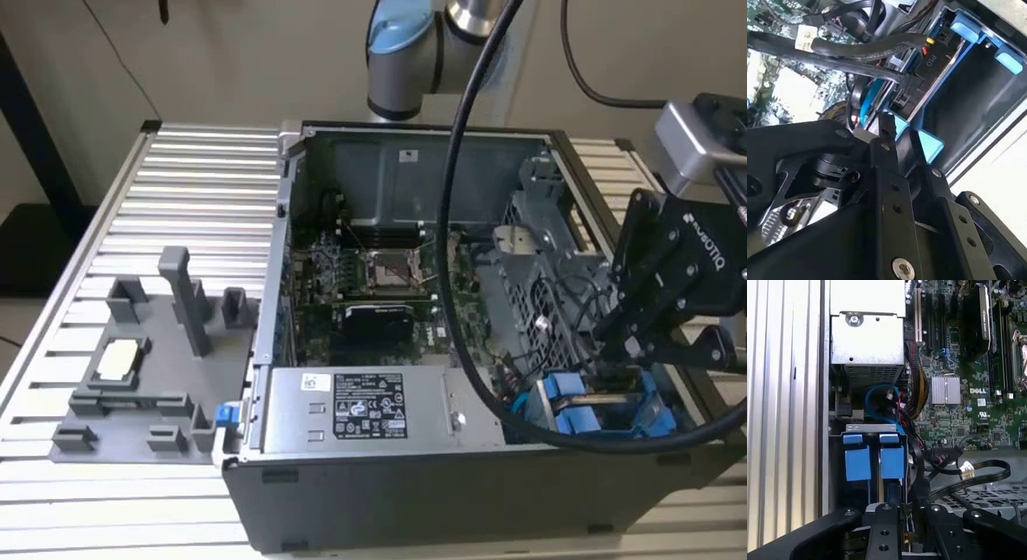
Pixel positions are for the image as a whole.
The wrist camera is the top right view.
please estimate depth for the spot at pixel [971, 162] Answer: ~7.5 inches
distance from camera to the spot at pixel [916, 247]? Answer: ~2.8 inches
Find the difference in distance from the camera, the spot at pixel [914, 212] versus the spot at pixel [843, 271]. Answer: ~1.8 inches
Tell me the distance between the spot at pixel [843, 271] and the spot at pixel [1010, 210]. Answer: ~16.5 inches
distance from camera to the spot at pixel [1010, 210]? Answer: ~16.8 inches
